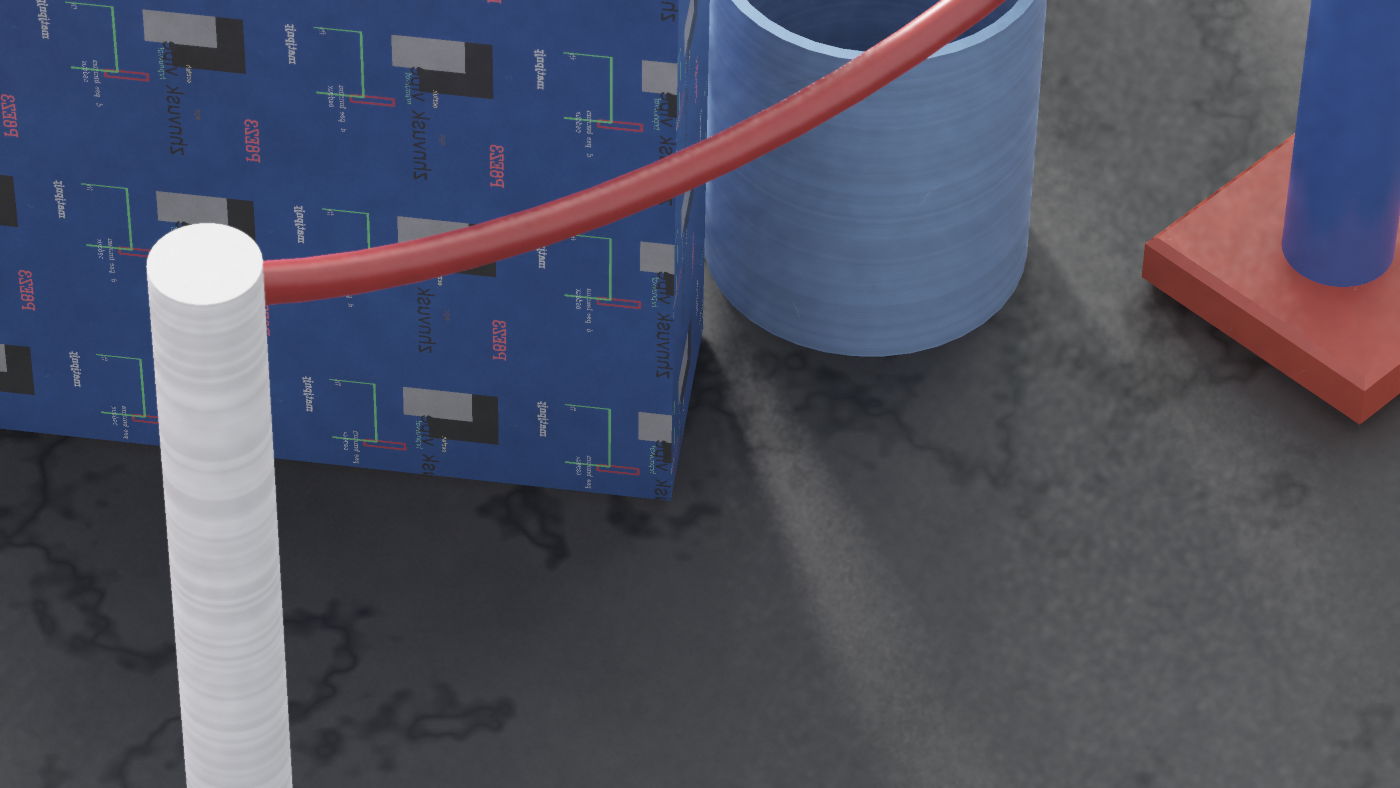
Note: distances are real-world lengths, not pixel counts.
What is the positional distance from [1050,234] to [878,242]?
0.070 meters

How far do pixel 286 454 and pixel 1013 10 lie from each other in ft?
0.633

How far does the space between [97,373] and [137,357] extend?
0.038 feet

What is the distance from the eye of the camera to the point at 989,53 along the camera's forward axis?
126.9 centimetres

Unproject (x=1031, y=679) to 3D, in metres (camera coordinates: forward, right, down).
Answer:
(1.258, 0.073, 0.063)

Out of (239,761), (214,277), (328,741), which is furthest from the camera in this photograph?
(328,741)

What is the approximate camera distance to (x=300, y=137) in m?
1.226

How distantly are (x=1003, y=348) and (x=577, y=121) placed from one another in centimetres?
15.9

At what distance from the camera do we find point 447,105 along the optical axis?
3.981 ft

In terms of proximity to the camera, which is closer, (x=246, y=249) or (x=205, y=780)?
(x=246, y=249)

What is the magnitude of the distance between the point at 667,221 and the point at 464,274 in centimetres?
5.0

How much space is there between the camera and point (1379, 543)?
1.288 m

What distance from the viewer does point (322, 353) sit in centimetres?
127.3

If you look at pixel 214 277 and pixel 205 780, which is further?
pixel 205 780

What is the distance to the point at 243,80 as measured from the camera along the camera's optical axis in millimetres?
1216

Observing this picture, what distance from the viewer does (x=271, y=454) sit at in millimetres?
1032

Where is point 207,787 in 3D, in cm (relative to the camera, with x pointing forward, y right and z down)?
(108.8, -9.4, 7.5)

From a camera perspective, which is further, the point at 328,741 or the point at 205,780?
the point at 328,741

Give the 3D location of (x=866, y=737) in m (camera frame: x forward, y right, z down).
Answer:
(1.246, 0.036, 0.075)

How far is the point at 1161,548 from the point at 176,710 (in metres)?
0.224

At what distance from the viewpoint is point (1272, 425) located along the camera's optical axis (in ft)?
4.307

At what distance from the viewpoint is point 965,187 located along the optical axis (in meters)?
1.295

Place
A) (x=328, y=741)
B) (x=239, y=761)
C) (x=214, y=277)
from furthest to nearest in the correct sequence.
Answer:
(x=328, y=741), (x=239, y=761), (x=214, y=277)
